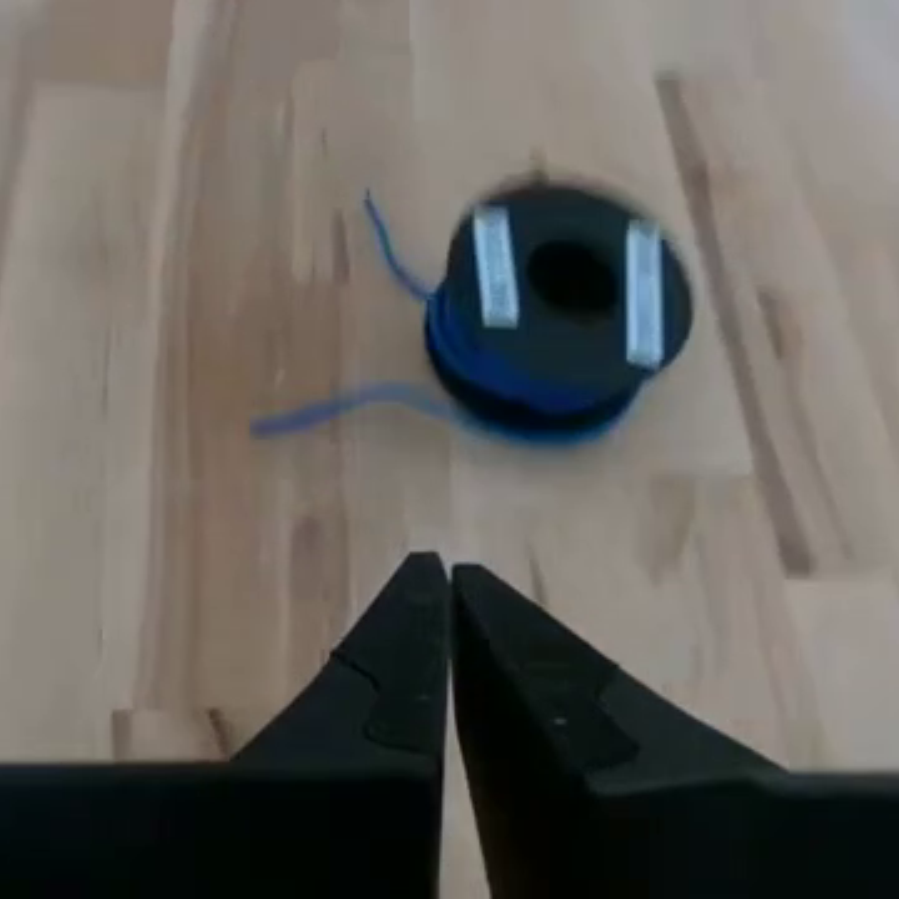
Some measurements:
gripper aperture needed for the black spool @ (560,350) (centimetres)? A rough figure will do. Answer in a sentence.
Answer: The black spool @ (560,350) has a width of 6 centimetres.
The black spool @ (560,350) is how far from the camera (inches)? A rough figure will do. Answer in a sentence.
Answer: The distance from the camera to the black spool @ (560,350) is 8 inches.
